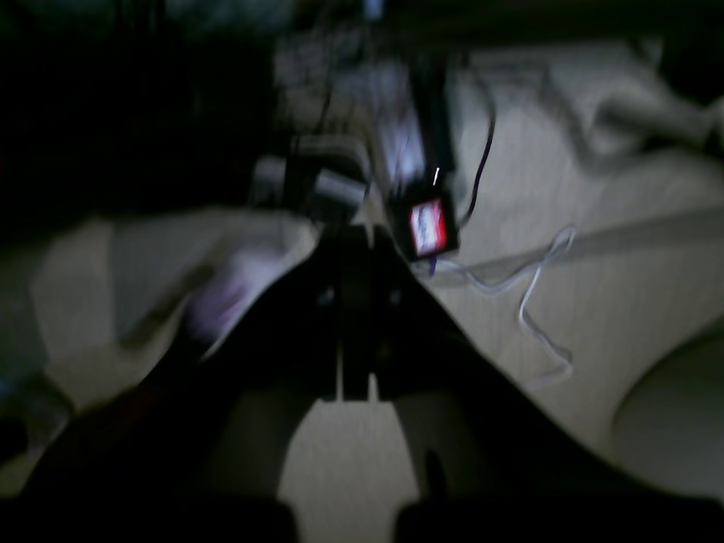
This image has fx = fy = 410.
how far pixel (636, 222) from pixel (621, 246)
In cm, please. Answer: 2.0
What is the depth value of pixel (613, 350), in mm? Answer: 351
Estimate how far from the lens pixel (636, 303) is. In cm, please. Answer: 33.3
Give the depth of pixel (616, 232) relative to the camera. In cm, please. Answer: 30.3
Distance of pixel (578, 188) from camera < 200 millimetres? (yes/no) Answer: No.
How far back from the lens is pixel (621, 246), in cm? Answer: 30.9
